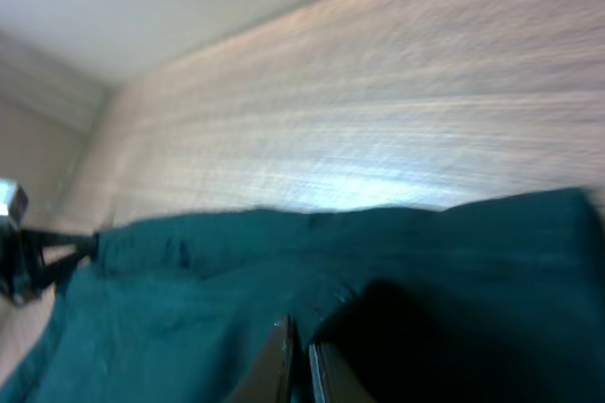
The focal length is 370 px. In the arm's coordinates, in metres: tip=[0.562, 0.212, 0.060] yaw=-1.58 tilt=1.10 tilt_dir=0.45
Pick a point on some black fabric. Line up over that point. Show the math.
Black fabric: pixel (492, 267)
Where the gripper would land: (424, 352)
Offset right in the picture ≈ 0.032 m
Offset up in the picture ≈ 0.026 m
Picture right, in the arm's axes = (cos(yaw), sin(yaw)) = (cos(-1.58), sin(-1.58)) = (-0.009, -1.000)
Picture up, in the arm's axes = (-sin(yaw), cos(yaw)) = (1.000, -0.009)
Move = offset right × picture right + offset up × picture up = 0.032 × (-0.009, -1.000) + 0.026 × (1.000, -0.009) = (0.026, -0.032) m
Goal = tip + move = (0.562, 0.212) + (0.026, -0.032) = (0.588, 0.180) m
Length of the move = √(0.026² + (-0.032)²) = 0.041 m
Lined up already (within 0.02 m)? 0.041 ≥ 0.02, so no
